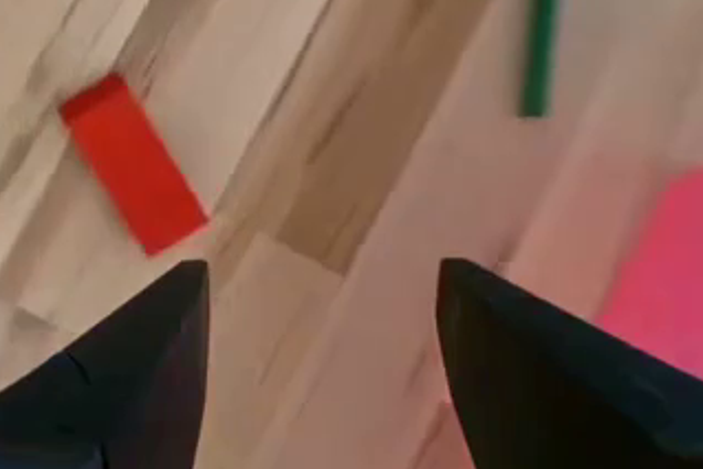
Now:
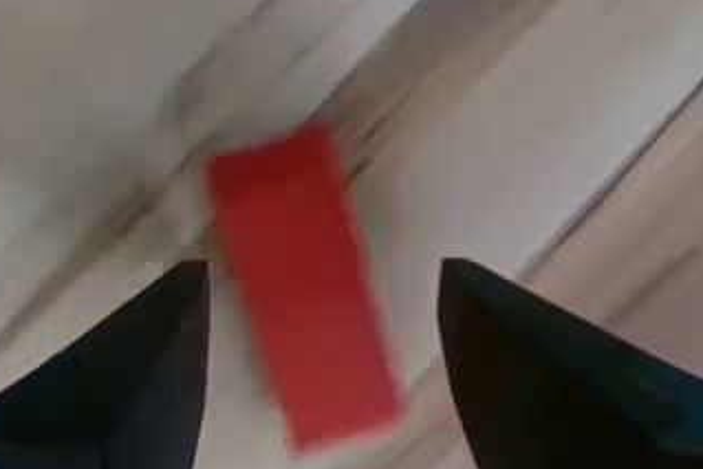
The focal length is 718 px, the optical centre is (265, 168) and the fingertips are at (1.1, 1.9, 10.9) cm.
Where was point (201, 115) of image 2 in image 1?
[49, 84]
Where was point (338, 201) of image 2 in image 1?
[136, 109]
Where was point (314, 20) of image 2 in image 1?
[98, 17]
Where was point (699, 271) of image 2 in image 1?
[368, 95]
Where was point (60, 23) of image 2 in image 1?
out of view
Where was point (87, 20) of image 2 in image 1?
out of view
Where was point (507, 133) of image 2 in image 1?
[226, 51]
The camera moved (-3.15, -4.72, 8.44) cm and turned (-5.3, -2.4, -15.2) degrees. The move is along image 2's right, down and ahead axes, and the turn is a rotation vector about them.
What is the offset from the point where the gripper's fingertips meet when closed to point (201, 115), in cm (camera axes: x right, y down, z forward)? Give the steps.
Match in image 1: (49, 84)
Lens distortion: small
Corrected for the turn = (49, 84) rotated by (5.3, 2.4, 15.2) degrees = (116, -33)
Shift in y = -33 - 115 = -148 px
Pixels from centre = -33 - 168 = -201 px
Depth = (focal length * move down - pixels from centre * move ahead) / shift = (718 * (-4.72) - (-201) * 8.44) / (-148) = (-3388.96 - (-1696.44)) / (-148) = -1692.52 / (-148) = 11.4 cm
Right of the camera = (x - centre x) * depth / focal length = (201 - 265) * 11.4 / 718 = -1.0 cm
Down from the camera = (y - centre y) * depth / focal length = (115 - 168) * 11.4 / 718 = -0.8 cm
From the fingertips = (right, down, depth) - fingertips = (-1.0, -0.8, 11.4) - (1.1, 1.9, 10.9) = (-2.1, -2.7, 0.5) cm
Between the fingers? no
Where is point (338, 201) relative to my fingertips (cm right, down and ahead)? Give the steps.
Match in image 1: (136, 109)
Lens distortion: small
Corrected for the turn = (136, 109) rotated by (5.3, 2.4, 15.2) degrees = (194, 15)
Shift in y = 15 - 201 = -186 px
Pixels from centre = 15 - 168 = -153 px
Depth = (focal length * move down - pixels from centre * move ahead) / shift = (718 * (-4.72) - (-153) * 8.44) / (-186) = (-3388.96 - (-1291.32)) / (-186) = -2097.64 / (-186) = 11.3 cm
Right of the camera = (x - centre x) * depth / focal length = (338 - 265) * 11.3 / 718 = 1.1 cm
Down from the camera = (y - centre y) * depth / focal length = (201 - 168) * 11.3 / 718 = 0.5 cm
From the fingertips = (right, down, depth) - fingertips = (1.1, 0.5, 11.3) - (1.1, 1.9, 10.9) = (0.0, -1.4, 0.4) cm
Between the fingers? maybe
